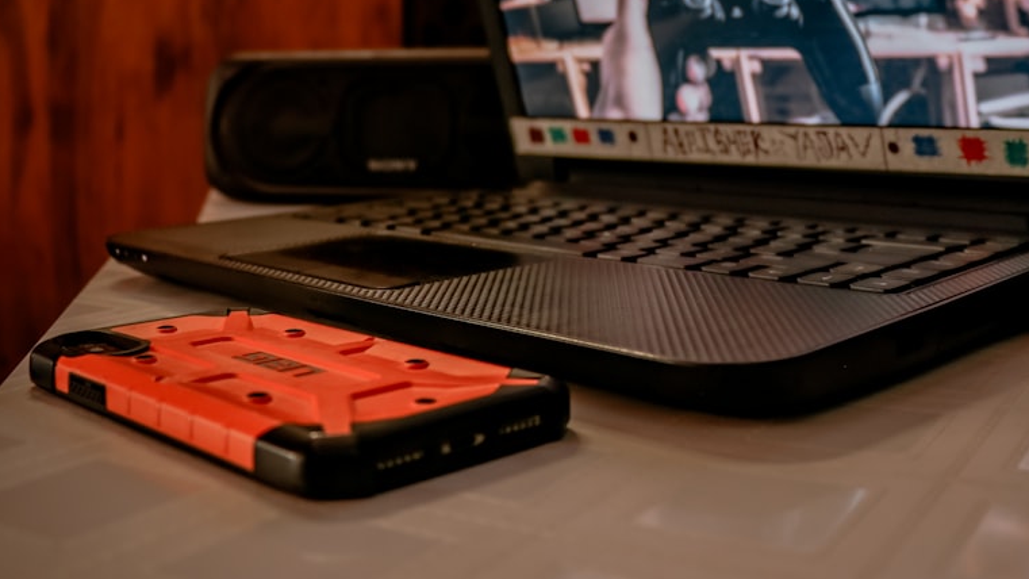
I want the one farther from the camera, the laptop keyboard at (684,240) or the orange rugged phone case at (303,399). laptop keyboard
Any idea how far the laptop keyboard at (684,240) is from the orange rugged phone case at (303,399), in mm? 205
